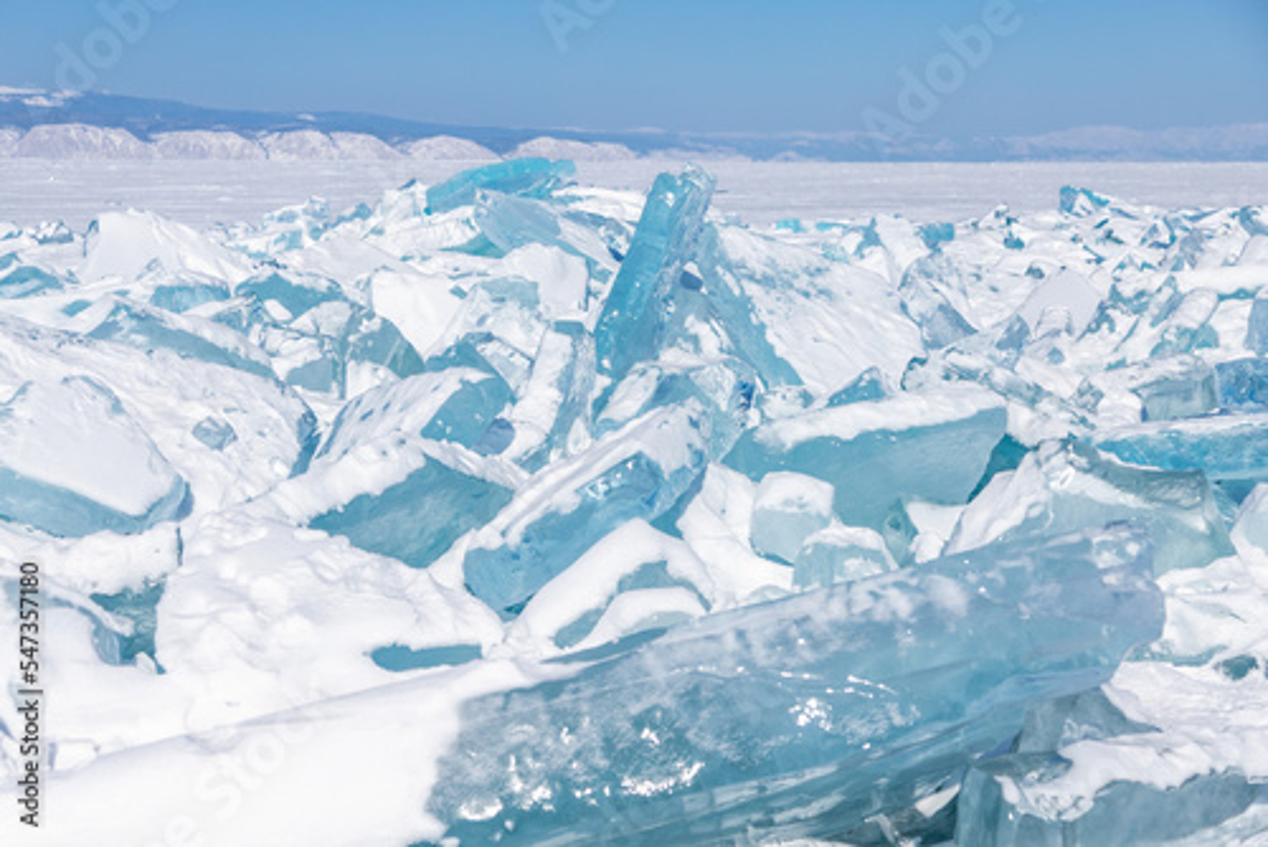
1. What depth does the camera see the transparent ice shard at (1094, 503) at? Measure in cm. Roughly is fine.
472 cm
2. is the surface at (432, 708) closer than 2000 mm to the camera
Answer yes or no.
no
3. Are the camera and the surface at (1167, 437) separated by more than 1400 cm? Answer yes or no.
no
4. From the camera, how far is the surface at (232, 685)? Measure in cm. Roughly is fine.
416 cm
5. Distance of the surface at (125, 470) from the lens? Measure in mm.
5523 mm
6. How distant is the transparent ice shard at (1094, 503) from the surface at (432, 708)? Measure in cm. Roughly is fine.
220 cm
